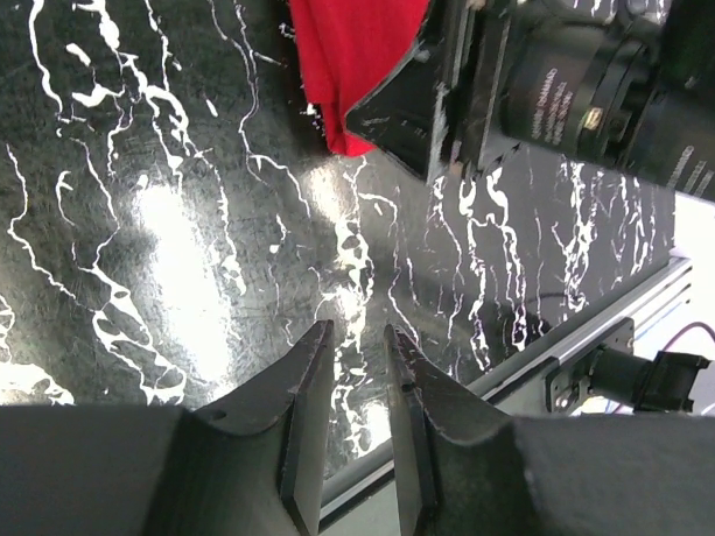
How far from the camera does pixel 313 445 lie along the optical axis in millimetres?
106

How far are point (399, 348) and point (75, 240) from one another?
0.690 ft

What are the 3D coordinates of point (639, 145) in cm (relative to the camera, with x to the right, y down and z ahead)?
(10.9, -4.7, 17.2)

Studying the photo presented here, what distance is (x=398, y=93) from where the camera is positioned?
0.238m

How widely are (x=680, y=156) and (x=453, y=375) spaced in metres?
0.308

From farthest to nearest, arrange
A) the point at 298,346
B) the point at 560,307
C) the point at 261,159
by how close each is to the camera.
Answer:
the point at 560,307
the point at 261,159
the point at 298,346

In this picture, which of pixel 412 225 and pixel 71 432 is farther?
pixel 412 225

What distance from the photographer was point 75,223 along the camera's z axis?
9.54 inches

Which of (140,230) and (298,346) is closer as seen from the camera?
(298,346)

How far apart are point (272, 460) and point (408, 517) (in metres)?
0.041

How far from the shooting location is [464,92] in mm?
203

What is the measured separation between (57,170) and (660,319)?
0.794 m

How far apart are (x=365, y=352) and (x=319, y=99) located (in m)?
0.195

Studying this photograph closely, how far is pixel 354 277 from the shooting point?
1.153 ft

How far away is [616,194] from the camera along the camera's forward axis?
1.836 ft

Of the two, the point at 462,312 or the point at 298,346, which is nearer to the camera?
the point at 298,346

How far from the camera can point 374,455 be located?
39.5 centimetres

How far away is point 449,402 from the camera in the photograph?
81 millimetres

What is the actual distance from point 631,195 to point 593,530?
661 millimetres

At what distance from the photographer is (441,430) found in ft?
0.199

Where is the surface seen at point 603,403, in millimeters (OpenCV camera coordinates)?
(336, 186, 609)

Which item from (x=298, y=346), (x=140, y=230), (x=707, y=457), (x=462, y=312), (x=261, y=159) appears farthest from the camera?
(x=462, y=312)

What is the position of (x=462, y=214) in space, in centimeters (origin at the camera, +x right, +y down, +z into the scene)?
(9.5, -4.8, 40.9)
